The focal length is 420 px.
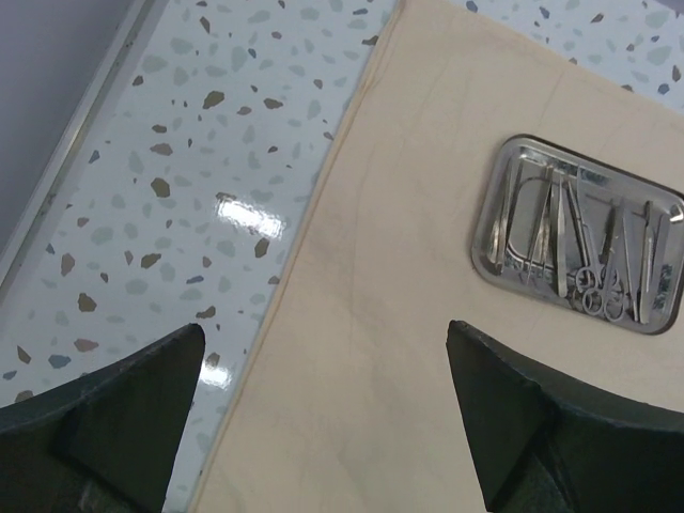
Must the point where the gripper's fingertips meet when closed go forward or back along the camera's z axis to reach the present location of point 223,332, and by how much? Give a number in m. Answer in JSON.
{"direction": "forward", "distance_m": 0.249}

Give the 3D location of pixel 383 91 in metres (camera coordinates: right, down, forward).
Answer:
(0.036, -0.177, 0.436)

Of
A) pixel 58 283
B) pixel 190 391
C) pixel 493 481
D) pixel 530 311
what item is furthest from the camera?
pixel 530 311

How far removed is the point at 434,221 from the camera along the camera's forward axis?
0.431 meters

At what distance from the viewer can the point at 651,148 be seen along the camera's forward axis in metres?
0.470

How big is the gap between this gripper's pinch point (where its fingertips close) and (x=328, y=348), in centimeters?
26.8

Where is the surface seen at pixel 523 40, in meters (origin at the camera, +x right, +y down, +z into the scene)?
(0.195, -0.246, 0.462)

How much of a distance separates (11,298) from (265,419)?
258 mm

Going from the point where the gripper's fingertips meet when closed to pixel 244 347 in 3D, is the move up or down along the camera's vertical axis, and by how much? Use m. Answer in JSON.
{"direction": "down", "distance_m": 0.060}

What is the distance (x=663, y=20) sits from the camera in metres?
0.485

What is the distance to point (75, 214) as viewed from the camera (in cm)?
38.8

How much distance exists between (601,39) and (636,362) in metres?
0.368

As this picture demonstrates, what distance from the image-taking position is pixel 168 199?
39.9cm

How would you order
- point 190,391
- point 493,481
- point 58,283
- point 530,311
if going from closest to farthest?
point 493,481, point 190,391, point 58,283, point 530,311

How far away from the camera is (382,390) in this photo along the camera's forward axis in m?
0.412

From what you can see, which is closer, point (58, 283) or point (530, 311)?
point (58, 283)

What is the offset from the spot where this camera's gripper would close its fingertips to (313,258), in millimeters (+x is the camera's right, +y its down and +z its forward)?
(-27, -26, 265)

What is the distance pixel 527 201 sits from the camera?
0.443m

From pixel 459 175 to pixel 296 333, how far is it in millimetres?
234

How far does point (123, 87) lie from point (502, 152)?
1.280 feet

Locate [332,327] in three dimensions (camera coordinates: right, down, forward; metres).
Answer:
(-0.016, 0.067, 0.411)

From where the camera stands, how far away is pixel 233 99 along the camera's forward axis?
0.415 m

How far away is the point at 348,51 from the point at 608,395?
433 millimetres

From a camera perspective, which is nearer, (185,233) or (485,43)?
(185,233)

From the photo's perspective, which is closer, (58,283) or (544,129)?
(58,283)

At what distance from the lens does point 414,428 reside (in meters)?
0.413

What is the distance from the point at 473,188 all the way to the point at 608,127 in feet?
0.588
